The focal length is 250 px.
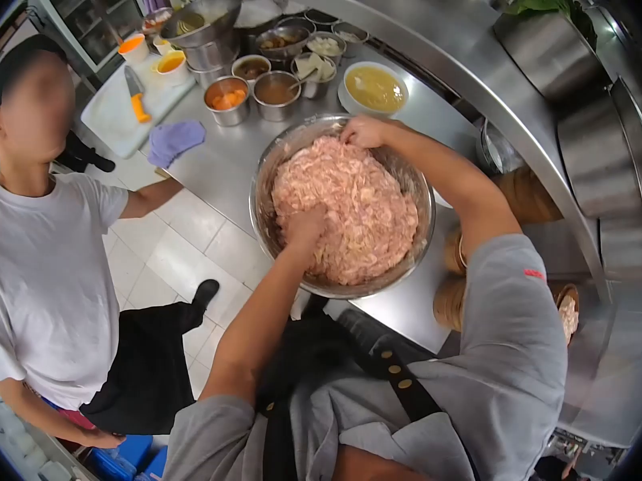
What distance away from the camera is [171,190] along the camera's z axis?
652 mm

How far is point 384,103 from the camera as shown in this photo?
588 mm

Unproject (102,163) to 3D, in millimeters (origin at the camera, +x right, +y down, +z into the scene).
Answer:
(-1599, -551, 1221)

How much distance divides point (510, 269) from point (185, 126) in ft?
2.367

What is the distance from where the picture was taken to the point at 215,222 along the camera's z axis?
1386mm

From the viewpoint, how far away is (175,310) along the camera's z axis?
82.1 centimetres

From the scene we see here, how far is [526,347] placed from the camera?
0.420ft

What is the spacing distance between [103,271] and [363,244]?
0.555 meters

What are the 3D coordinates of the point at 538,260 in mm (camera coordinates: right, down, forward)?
(233, 24, 189)

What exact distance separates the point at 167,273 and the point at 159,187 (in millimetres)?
855

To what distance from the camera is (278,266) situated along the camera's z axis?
374 millimetres

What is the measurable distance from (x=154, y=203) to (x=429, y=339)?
35.69 inches

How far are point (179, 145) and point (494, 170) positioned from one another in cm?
90.8

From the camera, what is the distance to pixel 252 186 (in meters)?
0.459

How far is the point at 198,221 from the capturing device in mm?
1356

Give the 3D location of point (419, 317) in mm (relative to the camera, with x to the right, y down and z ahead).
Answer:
(282, 220, 646)

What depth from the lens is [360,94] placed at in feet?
1.871

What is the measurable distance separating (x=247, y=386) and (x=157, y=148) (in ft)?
1.934
